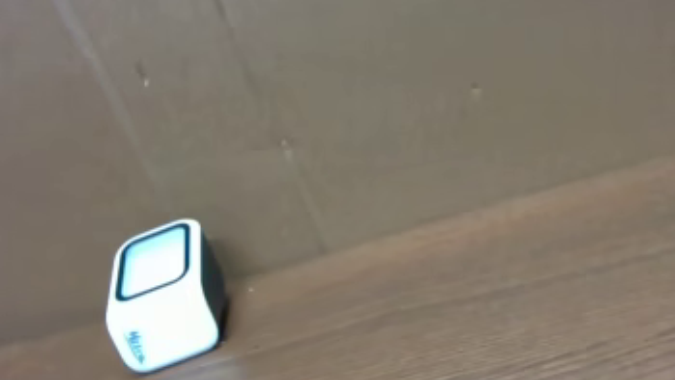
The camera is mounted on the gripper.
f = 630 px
[request] depth of the point at column 296, row 159
[meters]
[reply] 0.638m.
[request] how far apart the point at column 506, row 242 and the point at column 29, row 22
[meters]
[reply] 0.487m.
[request] What's the length of the vector from the point at column 533, row 228 to the point at column 296, row 159 in meters?
[reply] 0.242m.
[request] So how much further back is the point at column 199, row 205 than the point at column 506, row 242, then in meters?
[reply] 0.132m.
[request] depth of the point at column 29, row 22
[meters]
[reply] 0.627m.
